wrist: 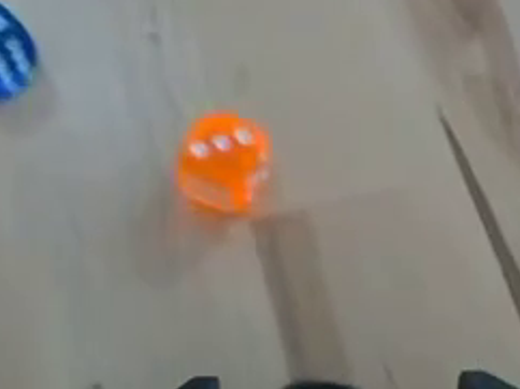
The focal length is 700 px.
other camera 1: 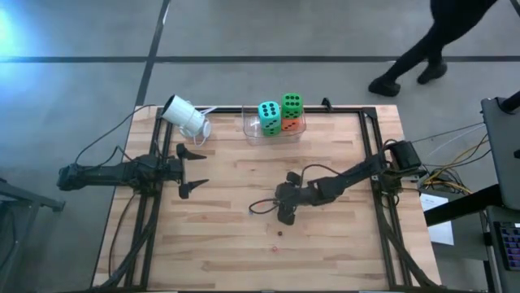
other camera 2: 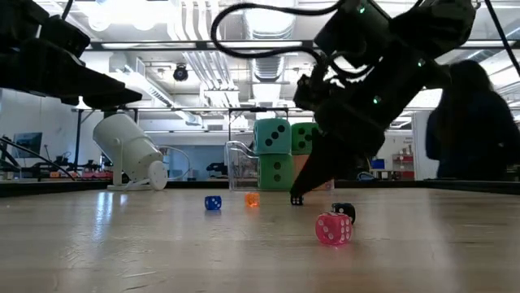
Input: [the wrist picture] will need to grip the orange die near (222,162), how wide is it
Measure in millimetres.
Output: about 17 millimetres
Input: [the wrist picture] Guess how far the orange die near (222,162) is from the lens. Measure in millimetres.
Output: about 127 millimetres
